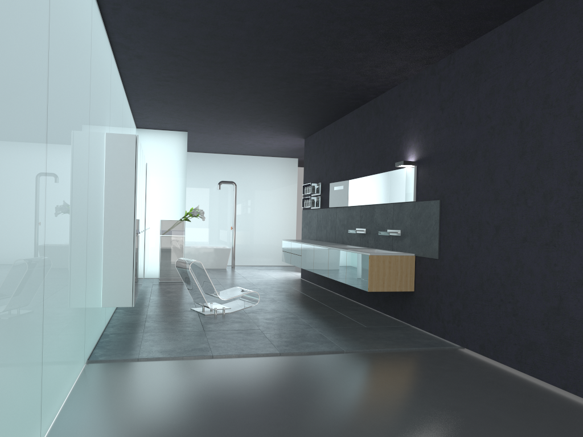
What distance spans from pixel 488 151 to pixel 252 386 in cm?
374

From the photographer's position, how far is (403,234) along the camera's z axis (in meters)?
7.86

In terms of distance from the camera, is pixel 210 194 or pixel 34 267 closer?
pixel 34 267

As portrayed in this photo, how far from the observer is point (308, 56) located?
6908mm

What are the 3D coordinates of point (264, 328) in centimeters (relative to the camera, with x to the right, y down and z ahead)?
(-38, 139, 713)

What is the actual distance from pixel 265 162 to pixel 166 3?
39.4 ft

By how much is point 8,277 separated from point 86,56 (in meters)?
3.00

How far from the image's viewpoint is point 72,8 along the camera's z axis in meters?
4.03

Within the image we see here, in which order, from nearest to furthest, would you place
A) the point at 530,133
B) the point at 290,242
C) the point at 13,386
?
the point at 13,386
the point at 530,133
the point at 290,242

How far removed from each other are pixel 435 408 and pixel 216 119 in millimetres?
8661

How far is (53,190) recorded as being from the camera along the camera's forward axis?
138 inches

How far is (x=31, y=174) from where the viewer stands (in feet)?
9.59

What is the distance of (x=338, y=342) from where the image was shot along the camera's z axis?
20.9 ft

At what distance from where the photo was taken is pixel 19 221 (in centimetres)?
272

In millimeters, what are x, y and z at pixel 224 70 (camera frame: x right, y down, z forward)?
(-1019, -2418, 7690)

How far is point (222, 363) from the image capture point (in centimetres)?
537

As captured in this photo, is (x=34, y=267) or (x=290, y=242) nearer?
(x=34, y=267)

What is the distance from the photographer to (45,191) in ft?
10.7

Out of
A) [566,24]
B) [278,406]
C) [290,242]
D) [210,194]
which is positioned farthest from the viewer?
[210,194]

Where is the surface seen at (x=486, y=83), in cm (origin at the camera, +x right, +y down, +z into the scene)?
(229, -172, 593)

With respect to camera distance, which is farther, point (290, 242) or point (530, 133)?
point (290, 242)

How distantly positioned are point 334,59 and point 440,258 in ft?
10.2

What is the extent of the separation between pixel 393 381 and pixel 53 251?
3262mm
